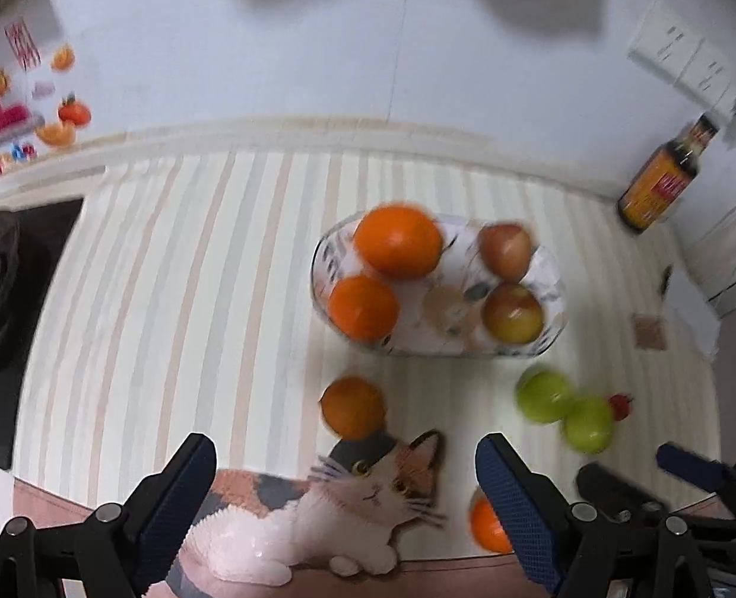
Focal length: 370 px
Estimate the camera's range to point column 100, row 493. (in cm) -> 24.9
What depth would a depth sensor at the camera report for point column 378, row 355? (in cm) -> 34.3
Along the viewing direction, how far away is point column 145, row 230? (in cm) -> 38.3
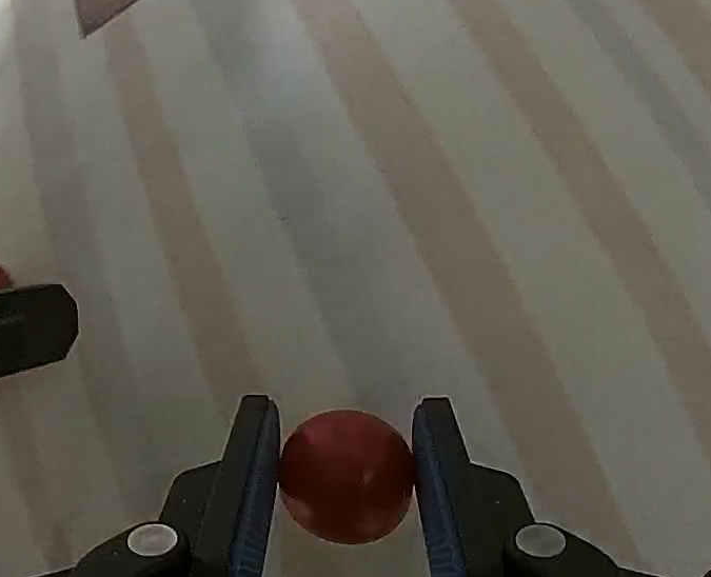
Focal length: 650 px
Estimate the camera's range to point column 510, row 292. (in cm) -> 14.4
What depth would a depth sensor at the camera report for point column 85, row 171? (in cm) -> 18.7
Along the viewing direction, how far away is point column 430, row 276? (in cm) -> 15.0
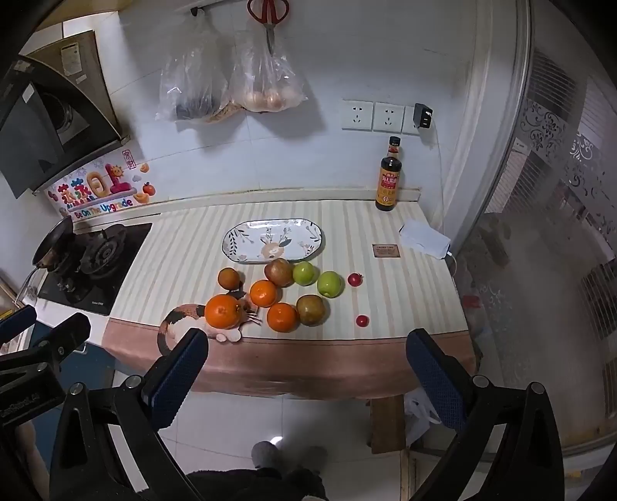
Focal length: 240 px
Estimate the camera's range to point column 447, row 167. (in cm) -> 57.6
What depth would a depth sensor at the camera report for point column 194, row 279? (in cm) -> 59.4
Along the viewing direction, how far away is point column 287, row 404? (in cm) -> 103.0
